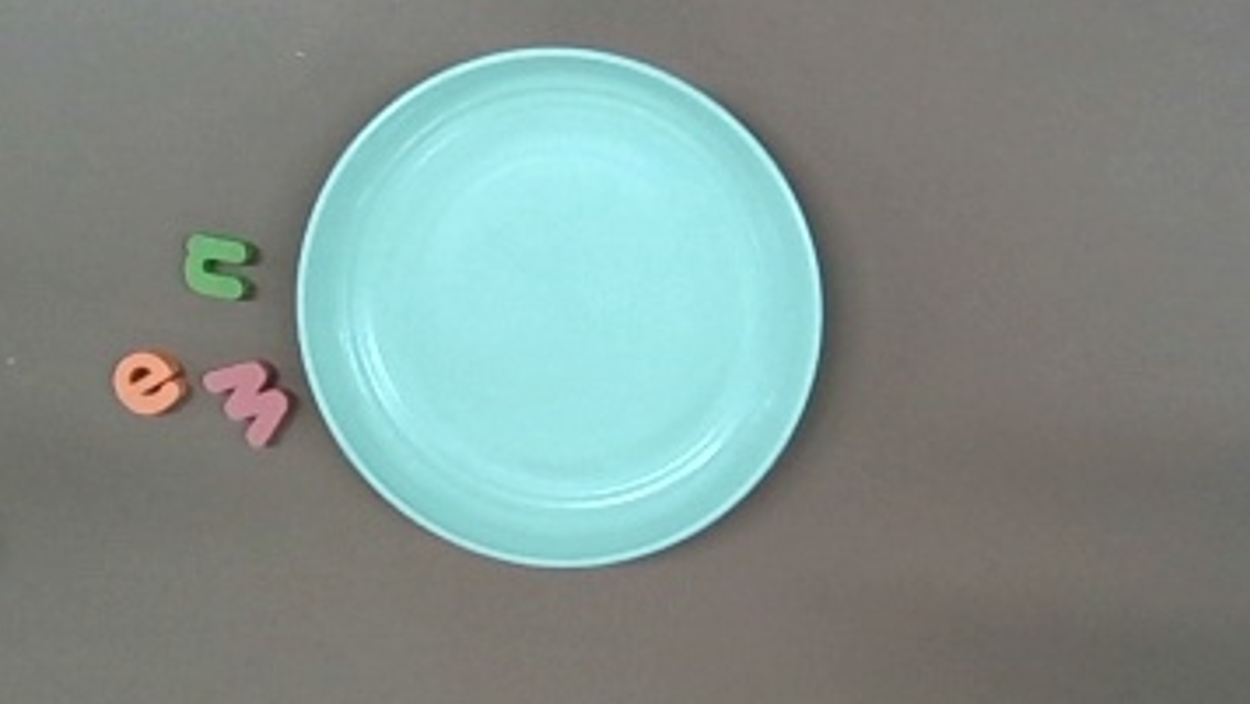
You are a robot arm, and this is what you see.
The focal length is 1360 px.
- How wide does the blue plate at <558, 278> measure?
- Something like 0.198 metres.
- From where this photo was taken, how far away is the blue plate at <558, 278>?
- Roughly 0.528 metres from the viewpoint.
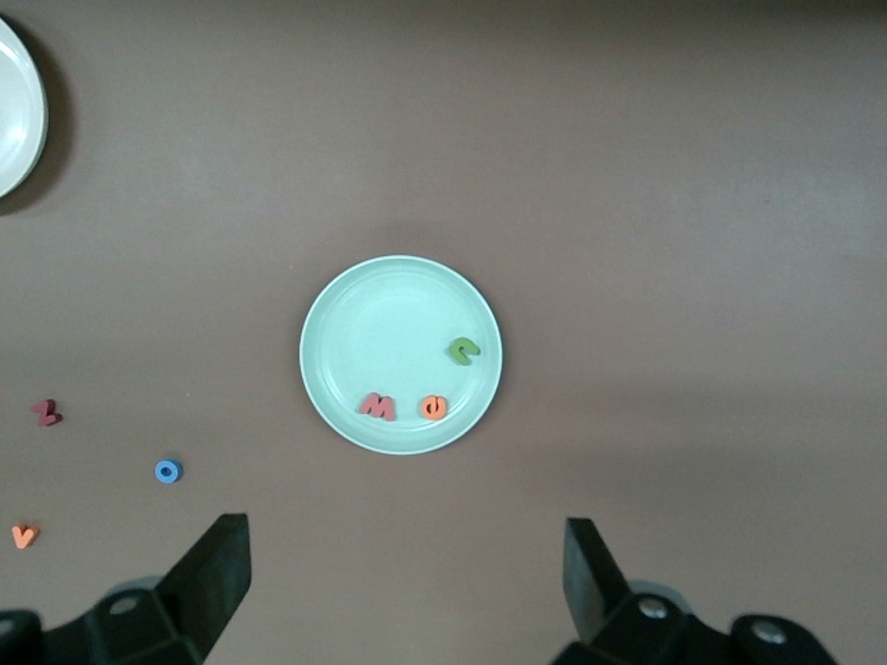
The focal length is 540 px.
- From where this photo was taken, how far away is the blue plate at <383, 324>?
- Roughly 0.540 metres from the viewpoint.
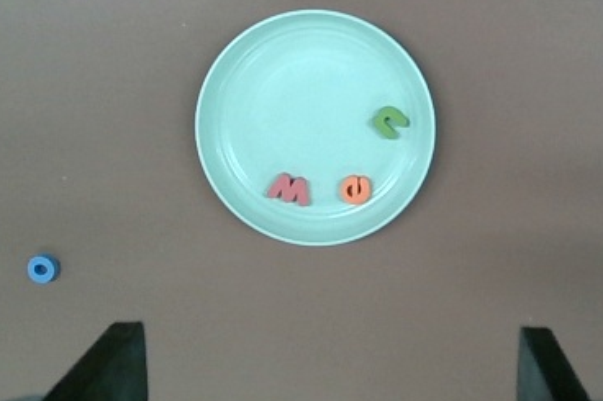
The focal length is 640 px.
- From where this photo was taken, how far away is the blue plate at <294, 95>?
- Roughly 0.538 metres from the viewpoint.
